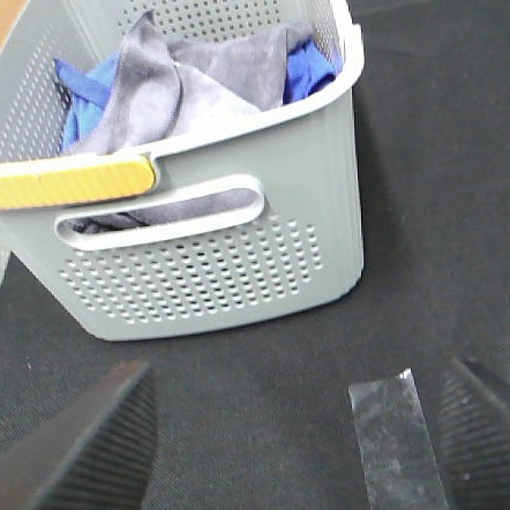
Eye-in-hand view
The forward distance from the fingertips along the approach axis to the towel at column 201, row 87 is 0.411 m.
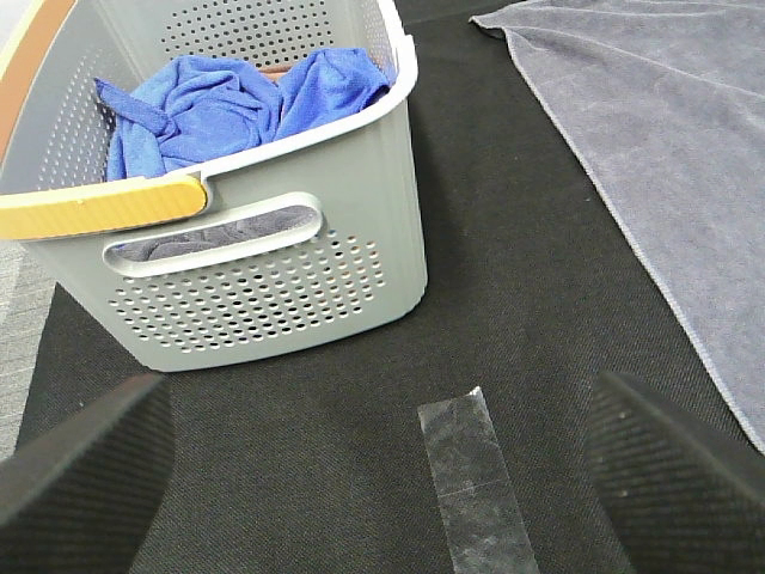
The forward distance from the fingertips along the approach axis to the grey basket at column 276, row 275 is 0.243 m.
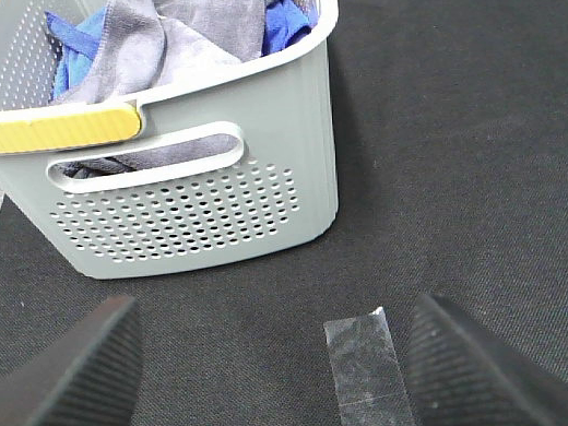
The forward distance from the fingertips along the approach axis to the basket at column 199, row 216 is 0.255 m.
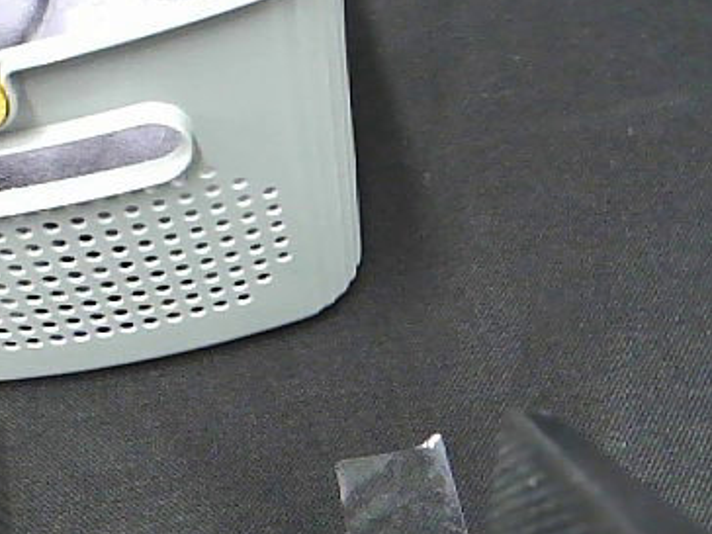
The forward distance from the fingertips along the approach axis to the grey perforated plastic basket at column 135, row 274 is 0.257 m.
